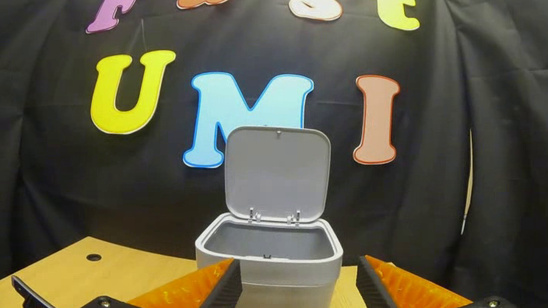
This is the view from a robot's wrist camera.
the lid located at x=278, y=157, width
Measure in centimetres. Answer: I'd put it at 18.8 centimetres.
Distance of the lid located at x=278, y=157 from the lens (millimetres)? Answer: Approximately 434 millimetres.
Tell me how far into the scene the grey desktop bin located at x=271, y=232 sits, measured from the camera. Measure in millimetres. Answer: Looks like 449 millimetres.
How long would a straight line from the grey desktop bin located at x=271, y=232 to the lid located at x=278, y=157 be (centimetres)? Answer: Around 16.4 centimetres, point to point.
